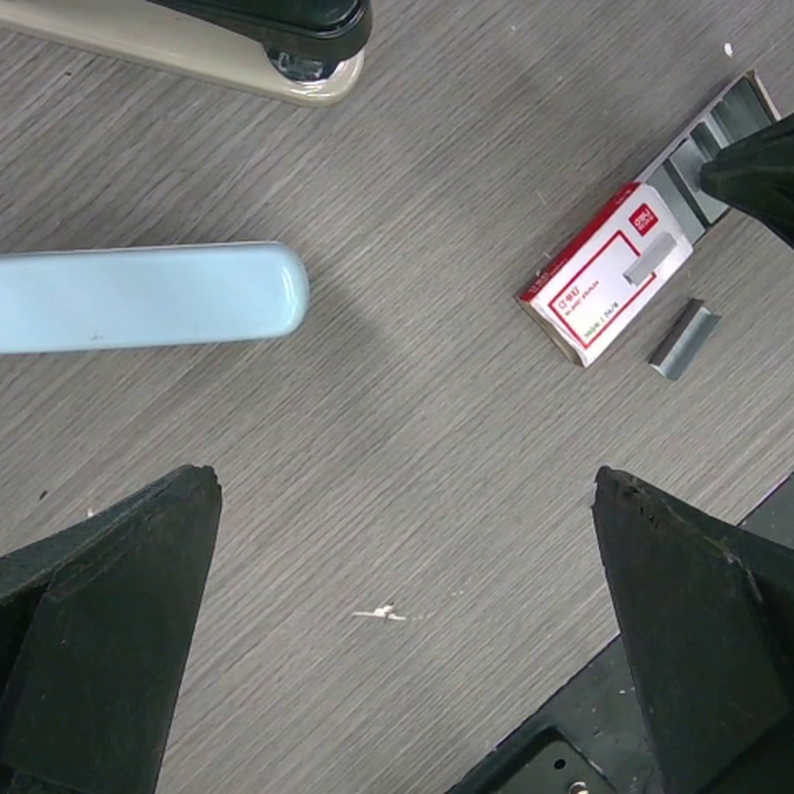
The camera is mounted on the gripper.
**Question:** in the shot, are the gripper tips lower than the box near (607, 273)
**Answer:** yes

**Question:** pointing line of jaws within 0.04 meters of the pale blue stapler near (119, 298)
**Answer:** no

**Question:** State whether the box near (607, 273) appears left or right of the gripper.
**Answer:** right

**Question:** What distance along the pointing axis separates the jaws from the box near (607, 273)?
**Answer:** about 0.125 meters

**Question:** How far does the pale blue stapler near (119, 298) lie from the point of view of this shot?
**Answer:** about 0.185 meters

